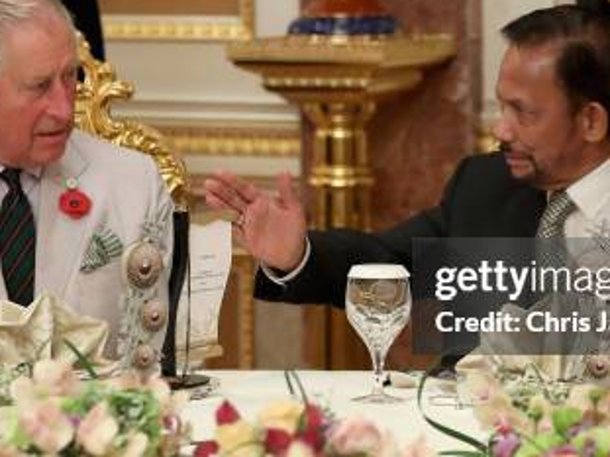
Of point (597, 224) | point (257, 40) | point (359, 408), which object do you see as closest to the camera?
point (359, 408)

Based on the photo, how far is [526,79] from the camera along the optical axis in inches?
266

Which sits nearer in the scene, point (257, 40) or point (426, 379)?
point (426, 379)

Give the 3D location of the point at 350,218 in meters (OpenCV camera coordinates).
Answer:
(0.10, -0.02, 10.23)

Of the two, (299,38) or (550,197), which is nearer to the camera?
(550,197)

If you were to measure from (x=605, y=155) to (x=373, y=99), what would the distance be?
10.6ft

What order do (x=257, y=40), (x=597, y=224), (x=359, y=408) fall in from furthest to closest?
1. (x=257, y=40)
2. (x=597, y=224)
3. (x=359, y=408)

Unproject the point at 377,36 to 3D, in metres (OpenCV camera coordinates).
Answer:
(0.16, -0.43, 10.00)

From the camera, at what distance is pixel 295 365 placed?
10.8m

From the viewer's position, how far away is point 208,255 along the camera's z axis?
19.0ft

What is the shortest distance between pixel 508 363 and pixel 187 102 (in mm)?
5794

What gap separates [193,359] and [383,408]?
408 mm

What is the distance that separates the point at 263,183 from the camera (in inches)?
426

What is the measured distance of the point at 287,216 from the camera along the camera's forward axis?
6.43 meters

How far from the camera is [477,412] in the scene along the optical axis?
434cm

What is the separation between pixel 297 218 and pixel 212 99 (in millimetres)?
4554

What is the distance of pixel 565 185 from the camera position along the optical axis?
6765mm

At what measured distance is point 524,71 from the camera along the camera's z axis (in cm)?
676

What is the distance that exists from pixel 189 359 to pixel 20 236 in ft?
2.97

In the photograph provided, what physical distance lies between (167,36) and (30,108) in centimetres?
444

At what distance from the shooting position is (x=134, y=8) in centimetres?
1107

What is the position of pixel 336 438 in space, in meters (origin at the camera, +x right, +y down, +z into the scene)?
(0.03, 0.18, 3.84)

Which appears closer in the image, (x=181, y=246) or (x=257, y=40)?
(x=181, y=246)
